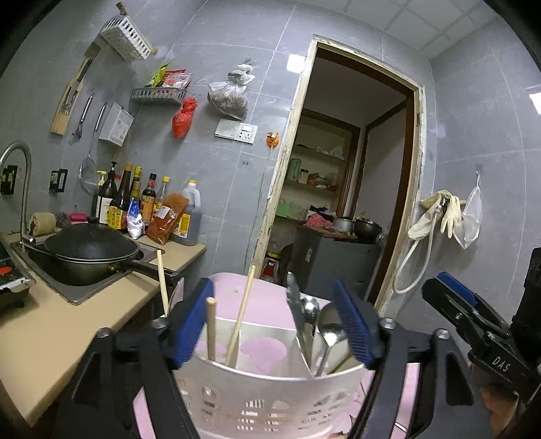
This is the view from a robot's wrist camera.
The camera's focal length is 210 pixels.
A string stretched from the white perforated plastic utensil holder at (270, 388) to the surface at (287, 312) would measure 13.5 inches.
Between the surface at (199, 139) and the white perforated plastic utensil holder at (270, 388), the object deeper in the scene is the surface at (199, 139).
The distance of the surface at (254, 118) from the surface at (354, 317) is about 35.3 inches.
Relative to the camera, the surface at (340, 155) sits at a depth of 83.7 inches.
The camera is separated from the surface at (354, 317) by 3.2 inches.
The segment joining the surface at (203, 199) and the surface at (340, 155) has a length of 69.8 inches.
